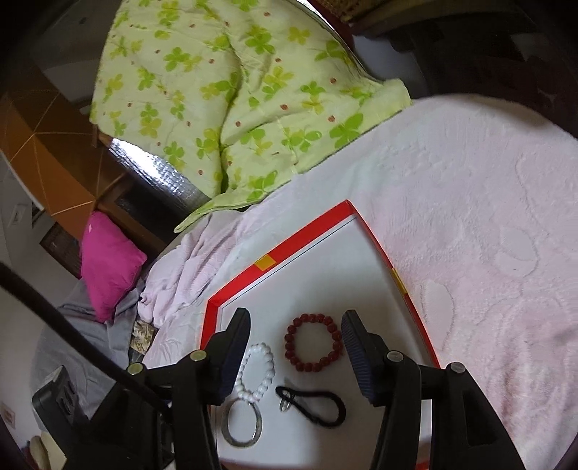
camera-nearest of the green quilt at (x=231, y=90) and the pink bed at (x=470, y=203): the pink bed
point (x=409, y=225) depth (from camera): 21.0 cm
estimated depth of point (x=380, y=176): 28.9 cm
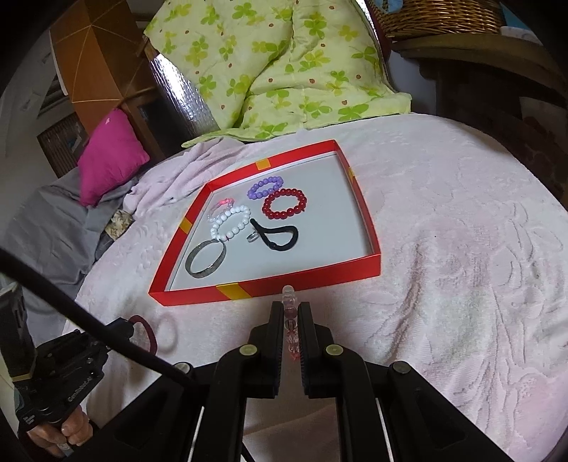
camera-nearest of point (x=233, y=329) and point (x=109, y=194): point (x=233, y=329)
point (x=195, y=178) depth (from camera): 54.8 cm
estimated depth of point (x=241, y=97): 68.7 cm
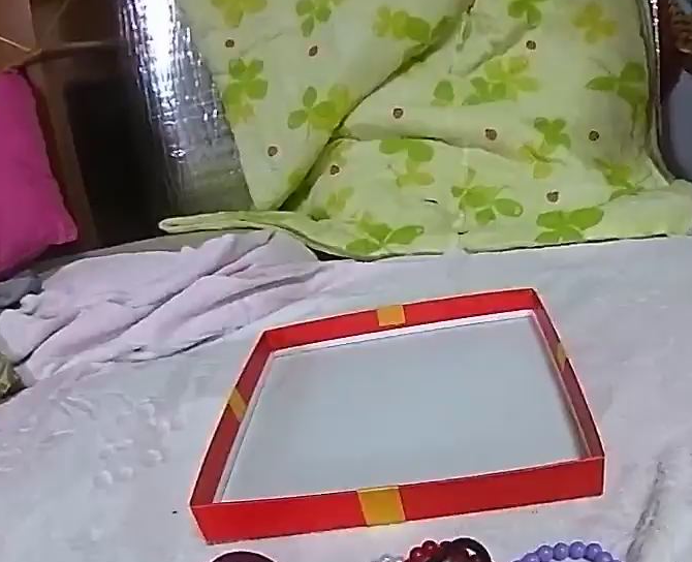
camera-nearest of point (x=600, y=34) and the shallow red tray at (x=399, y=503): the shallow red tray at (x=399, y=503)
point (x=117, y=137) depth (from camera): 125.2 cm
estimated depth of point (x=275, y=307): 79.1 cm
